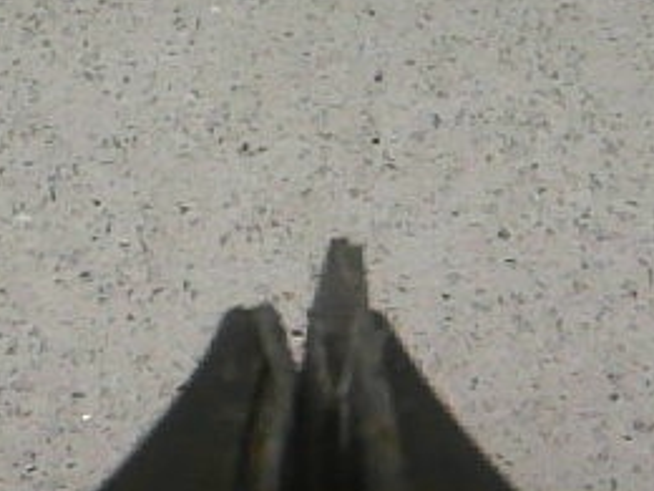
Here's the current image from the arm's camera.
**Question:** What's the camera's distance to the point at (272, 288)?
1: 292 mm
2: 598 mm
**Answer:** 1

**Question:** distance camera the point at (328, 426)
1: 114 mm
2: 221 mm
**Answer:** 1

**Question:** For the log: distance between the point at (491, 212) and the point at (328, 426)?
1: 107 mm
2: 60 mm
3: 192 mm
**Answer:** 3

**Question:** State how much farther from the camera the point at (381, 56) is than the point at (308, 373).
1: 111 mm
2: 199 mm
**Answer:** 2

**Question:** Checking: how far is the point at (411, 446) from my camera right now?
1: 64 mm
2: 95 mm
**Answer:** 2

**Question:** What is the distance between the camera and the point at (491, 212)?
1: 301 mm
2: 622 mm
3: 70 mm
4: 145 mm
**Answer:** 1

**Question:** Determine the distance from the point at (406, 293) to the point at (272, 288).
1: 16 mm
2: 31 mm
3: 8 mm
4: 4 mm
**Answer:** 2

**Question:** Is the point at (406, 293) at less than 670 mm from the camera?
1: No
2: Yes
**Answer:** 2

